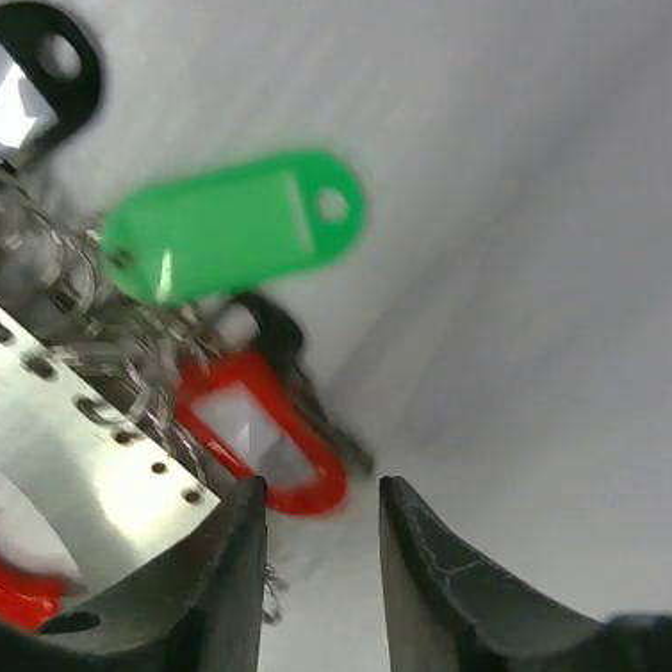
what is distance between the green-tagged key at (x=230, y=227) and the red-tagged key at (x=259, y=441)
Report lengths in millimeters. Around 45 millimeters.
Quick check: the green-tagged key at (x=230, y=227) wider than 10 millimeters? yes
How long is the green-tagged key at (x=230, y=227), as best you can tell, in millimeters? 48 millimeters end to end.
